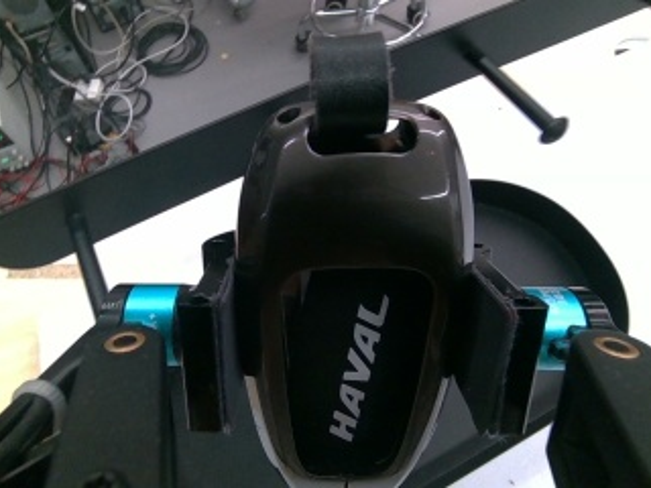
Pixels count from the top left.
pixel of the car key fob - (354, 295)
